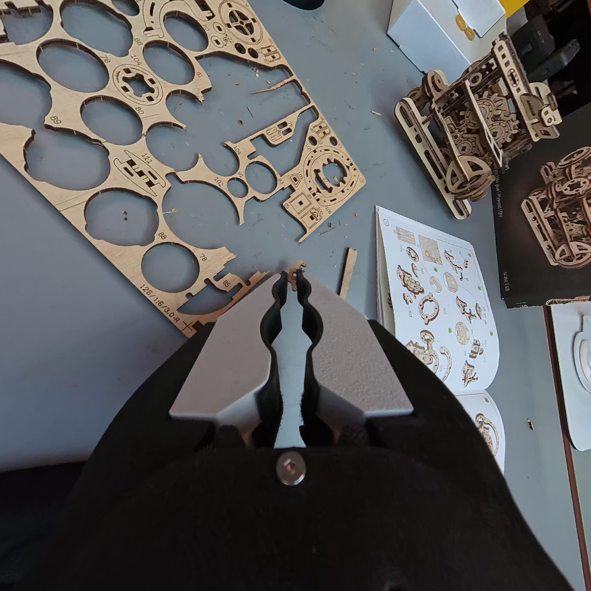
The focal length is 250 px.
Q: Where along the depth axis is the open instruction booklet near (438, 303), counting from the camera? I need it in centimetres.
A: Looks like 21.0 centimetres.
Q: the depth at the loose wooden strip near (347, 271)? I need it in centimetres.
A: The loose wooden strip near (347, 271) sits about 18.3 centimetres away.
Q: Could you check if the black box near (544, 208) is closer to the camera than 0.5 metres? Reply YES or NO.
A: YES.
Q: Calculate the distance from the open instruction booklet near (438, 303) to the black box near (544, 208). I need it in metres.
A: I get 0.185 metres.
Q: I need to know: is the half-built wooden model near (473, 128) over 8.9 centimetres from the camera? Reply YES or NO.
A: YES.
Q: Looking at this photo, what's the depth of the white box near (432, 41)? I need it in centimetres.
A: Approximately 25.5 centimetres.
